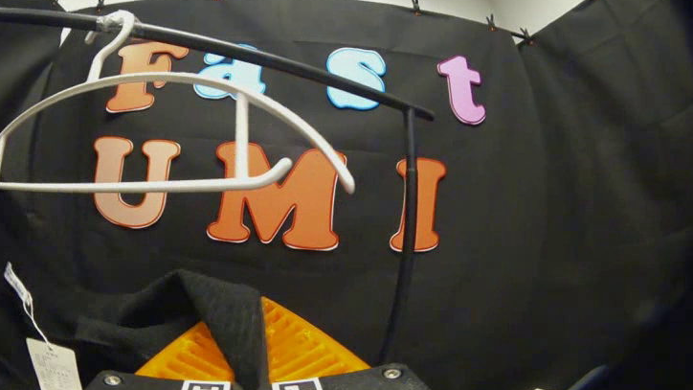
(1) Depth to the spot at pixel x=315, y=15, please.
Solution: I'd estimate 35.8 inches.
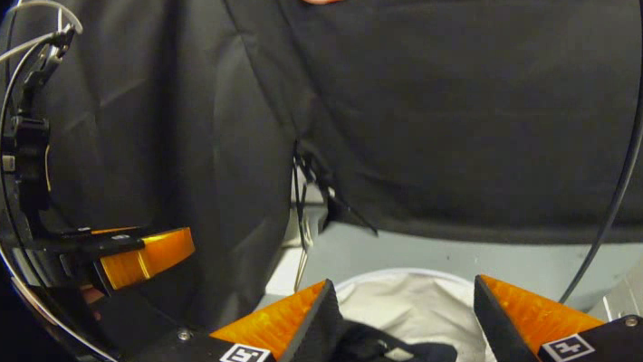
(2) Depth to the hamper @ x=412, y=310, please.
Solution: I'd estimate 25.6 inches.
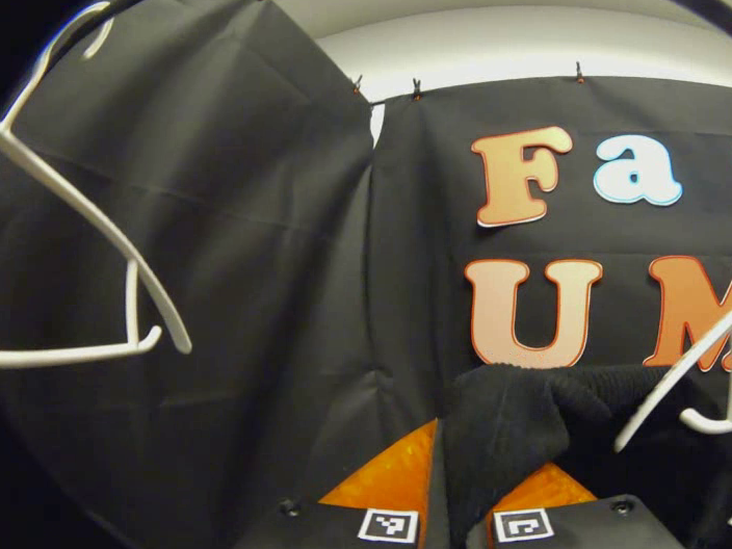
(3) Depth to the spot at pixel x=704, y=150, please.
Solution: I'd estimate 17.5 inches.
